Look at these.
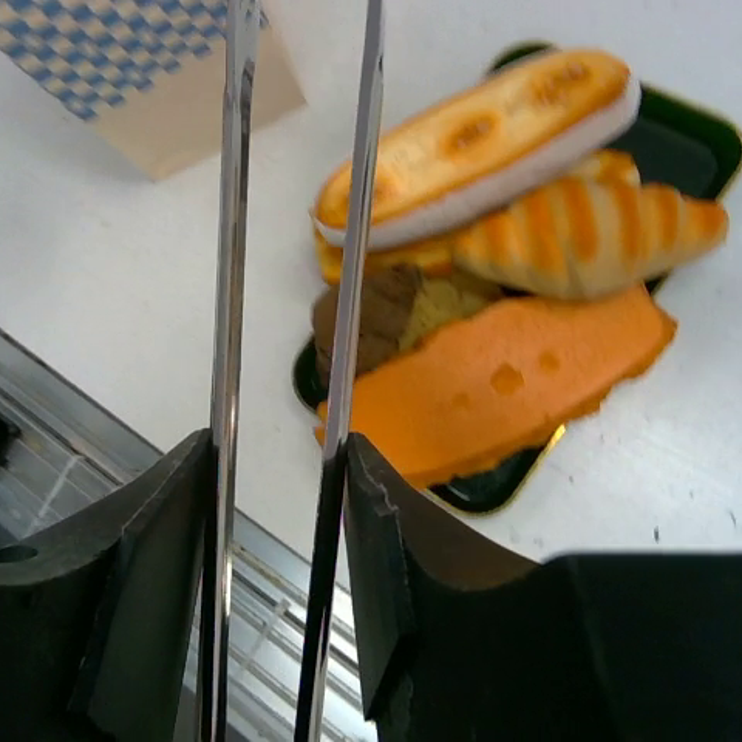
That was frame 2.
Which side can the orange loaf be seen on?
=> right
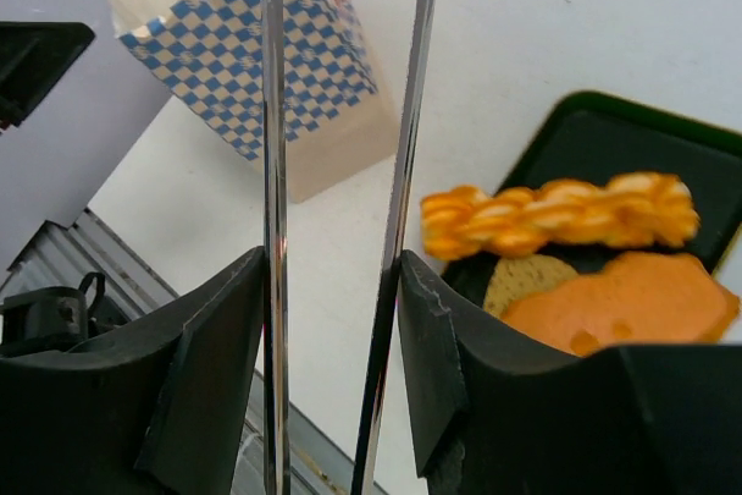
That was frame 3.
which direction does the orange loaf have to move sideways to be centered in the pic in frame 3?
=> left
